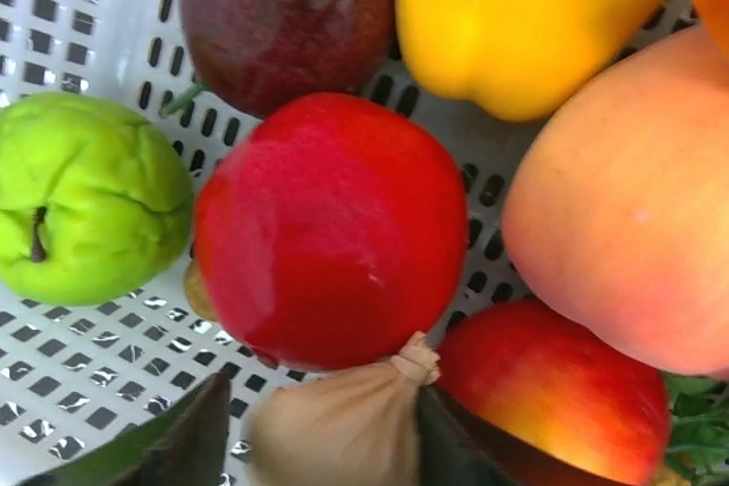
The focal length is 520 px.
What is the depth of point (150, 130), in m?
0.160
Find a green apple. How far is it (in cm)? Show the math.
Pixel: (81, 199)
Endpoints: (13, 105), (135, 288)
Size in pixels = √((135 − 13)² + (288 − 105)²) = 220 px
Actual size ≈ 6.2 cm
Depth = focal length × actual size / size in pixels = 520 × 6.2 / 220 = 14.7 cm
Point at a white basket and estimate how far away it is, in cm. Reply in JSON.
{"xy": [9, 387], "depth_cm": 14.6}
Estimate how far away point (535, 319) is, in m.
0.131
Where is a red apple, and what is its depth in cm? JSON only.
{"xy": [527, 368], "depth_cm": 12.5}
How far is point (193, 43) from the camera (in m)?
0.133
